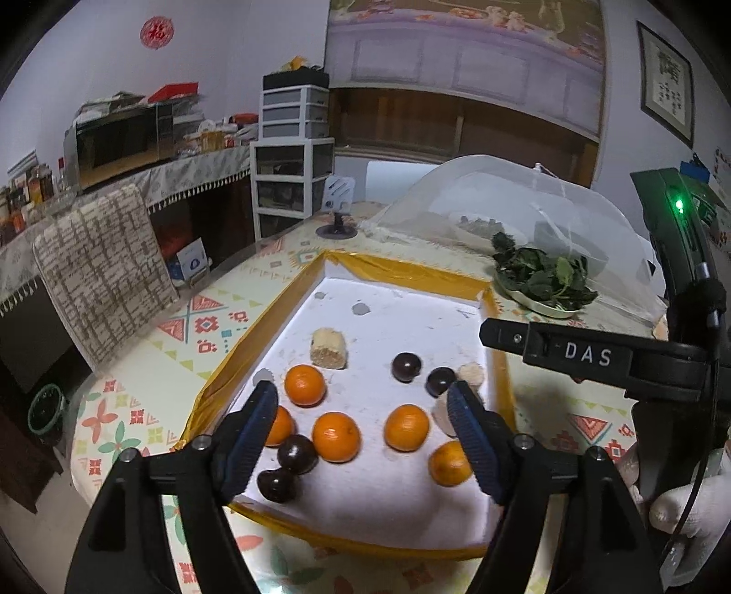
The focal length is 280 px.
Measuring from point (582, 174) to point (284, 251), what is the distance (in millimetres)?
1607

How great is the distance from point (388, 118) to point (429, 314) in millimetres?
1551

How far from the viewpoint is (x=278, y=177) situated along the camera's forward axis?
4.494 feet

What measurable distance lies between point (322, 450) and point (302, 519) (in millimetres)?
55

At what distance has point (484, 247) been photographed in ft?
1.642

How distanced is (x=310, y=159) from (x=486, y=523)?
1491mm

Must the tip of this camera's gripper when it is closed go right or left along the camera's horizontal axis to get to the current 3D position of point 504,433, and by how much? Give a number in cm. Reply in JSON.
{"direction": "right", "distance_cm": 4.6}

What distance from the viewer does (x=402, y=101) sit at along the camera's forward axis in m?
1.295

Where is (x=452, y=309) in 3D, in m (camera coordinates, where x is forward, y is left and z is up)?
(0.358, -0.117, 0.001)

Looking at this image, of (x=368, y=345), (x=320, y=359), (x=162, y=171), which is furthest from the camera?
(x=162, y=171)

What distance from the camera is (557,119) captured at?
0.915 m

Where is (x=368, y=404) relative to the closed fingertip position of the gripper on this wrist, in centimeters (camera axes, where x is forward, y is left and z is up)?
(10.5, -0.4, -4.7)

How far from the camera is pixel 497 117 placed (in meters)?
1.129

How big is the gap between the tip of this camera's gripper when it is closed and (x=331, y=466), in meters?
0.102

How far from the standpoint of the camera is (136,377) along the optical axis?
223mm

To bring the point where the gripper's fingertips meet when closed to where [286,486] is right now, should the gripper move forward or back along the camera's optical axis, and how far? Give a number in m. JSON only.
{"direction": "forward", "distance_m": 0.021}

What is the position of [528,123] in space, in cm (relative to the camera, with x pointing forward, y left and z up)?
(107.1, -89.7, 101.1)

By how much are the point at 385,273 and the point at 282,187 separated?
1304mm

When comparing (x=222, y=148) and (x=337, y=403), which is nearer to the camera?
(x=337, y=403)

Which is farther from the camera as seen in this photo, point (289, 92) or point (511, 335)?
point (289, 92)

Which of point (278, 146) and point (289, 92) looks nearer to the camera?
point (289, 92)

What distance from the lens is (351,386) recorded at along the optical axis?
25.1 centimetres

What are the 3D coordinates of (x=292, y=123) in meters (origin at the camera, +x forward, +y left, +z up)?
(1.200, 0.369, 0.973)

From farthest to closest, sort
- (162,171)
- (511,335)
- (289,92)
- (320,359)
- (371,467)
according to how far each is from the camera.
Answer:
1. (289,92)
2. (162,171)
3. (320,359)
4. (371,467)
5. (511,335)

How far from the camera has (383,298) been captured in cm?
36.7

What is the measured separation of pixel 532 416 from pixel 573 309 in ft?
0.775

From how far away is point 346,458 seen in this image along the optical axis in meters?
0.177
